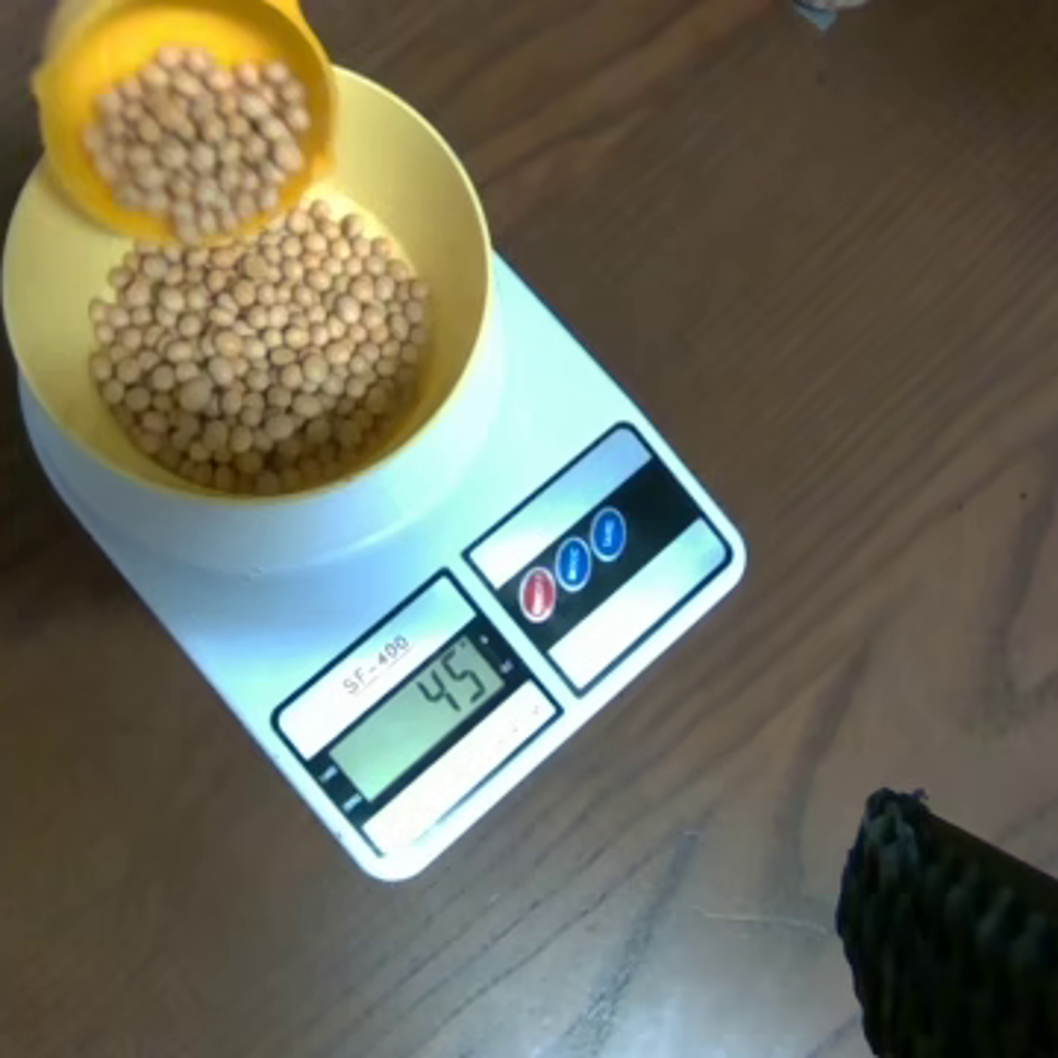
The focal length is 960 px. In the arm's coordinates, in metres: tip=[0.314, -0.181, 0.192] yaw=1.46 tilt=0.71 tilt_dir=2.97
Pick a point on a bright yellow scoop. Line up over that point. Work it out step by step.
Bright yellow scoop: at (189, 113)
Where the gripper would land: (361, 807)
Gap right in the picture ≈ -0.048 m
Gap up in the picture ≈ 0.171 m
Picture right, in the arm's axes = (cos(yaw), sin(yaw)) = (cos(1.46), sin(1.46)) = (0.111, 0.994)
Picture up, in the arm's axes = (-sin(yaw), cos(yaw)) = (-0.994, 0.111)
Move = gap right × picture right + gap up × picture up = -0.048 × (0.111, 0.994) + 0.171 × (-0.994, 0.111) = (-0.175, -0.029) m
New position = tip + move = (0.314, -0.181) + (-0.175, -0.029) = (0.139, -0.210) m
Length of the move = √((-0.175)² + (-0.029)²) = 0.177 m
Lined up before moving (within 0.02 m)? 0.177 ≥ 0.02, so no
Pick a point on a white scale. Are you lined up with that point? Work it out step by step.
White scale: at (595, 383)
Where the gripper would land: (361, 807)
Gap right in the picture ≈ 0.070 m
Gap up in the picture ≈ 0.128 m
Picture right, in the arm's axes = (cos(yaw), sin(yaw)) = (cos(1.46), sin(1.46)) = (0.111, 0.994)
Picture up, in the arm's axes = (-sin(yaw), cos(yaw)) = (-0.994, 0.111)
Move = gap right × picture right + gap up × picture up = 0.070 × (0.111, 0.994) + 0.128 × (-0.994, 0.111) = (-0.119, 0.084) m
New position = tip + move = (0.314, -0.181) + (-0.119, 0.084) = (0.195, -0.097) m
Length of the move = √((-0.119)² + 0.084²) = 0.146 m
Lined up (within 0.02 m)? 0.146 ≥ 0.02, so no
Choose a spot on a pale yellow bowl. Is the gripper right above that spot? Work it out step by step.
Pale yellow bowl: at (445, 230)
Where the gripper would land: (361, 807)
Gap right in the picture ≈ 0.019 m
Gap up in the picture ≈ 0.148 m
Picture right, in the arm's axes = (cos(yaw), sin(yaw)) = (cos(1.46), sin(1.46)) = (0.111, 0.994)
Picture up, in the arm's axes = (-sin(yaw), cos(yaw)) = (-0.994, 0.111)
Move = gap right × picture right + gap up × picture up = 0.019 × (0.111, 0.994) + 0.148 × (-0.994, 0.111) = (-0.145, 0.035) m
New position = tip + move = (0.314, -0.181) + (-0.145, 0.035) = (0.169, -0.146) m
Length of the move = √((-0.145)² + 0.035²) = 0.149 m
Lined up (within 0.02 m)? 0.149 ≥ 0.02, so no
